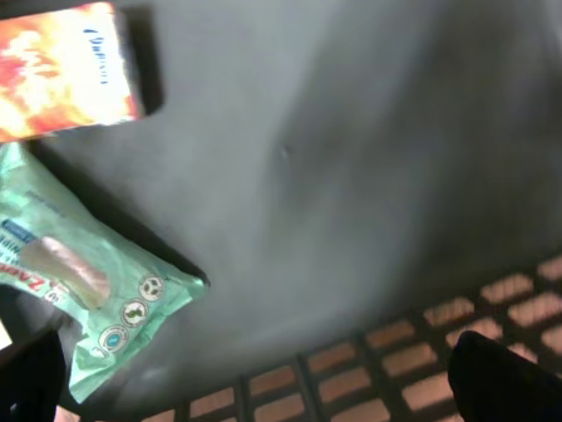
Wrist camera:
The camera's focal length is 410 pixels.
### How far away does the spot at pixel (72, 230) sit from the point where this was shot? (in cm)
19.5

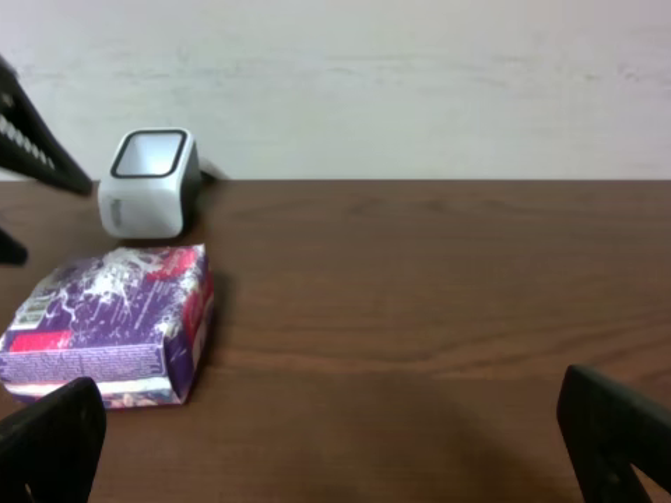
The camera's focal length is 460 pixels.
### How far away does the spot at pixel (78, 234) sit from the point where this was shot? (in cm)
49.0

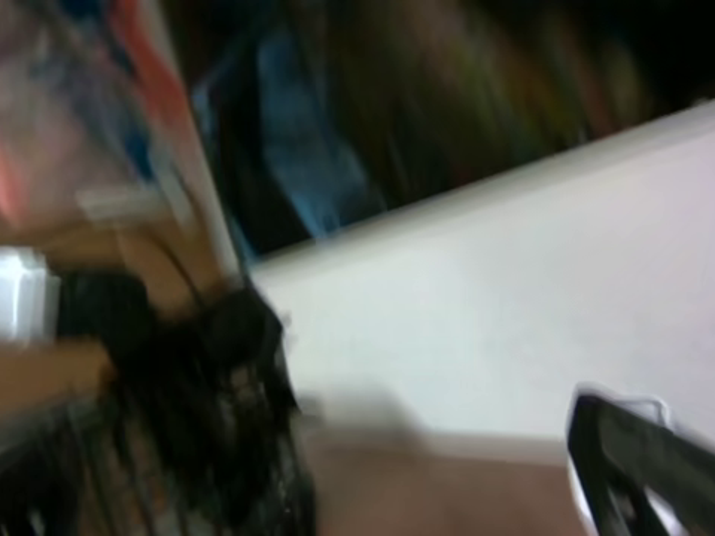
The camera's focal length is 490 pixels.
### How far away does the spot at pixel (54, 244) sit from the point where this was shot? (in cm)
92.5

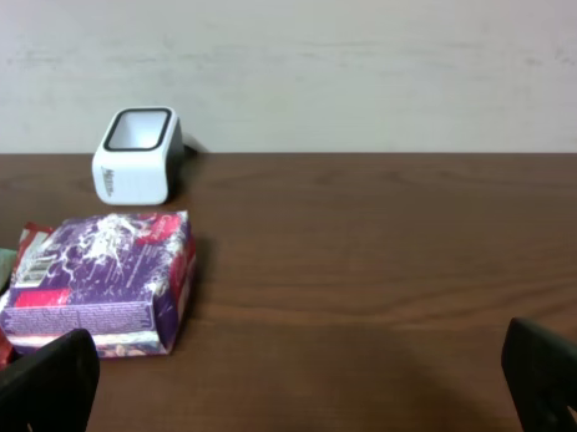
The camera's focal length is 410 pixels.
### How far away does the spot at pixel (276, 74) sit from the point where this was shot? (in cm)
55.5

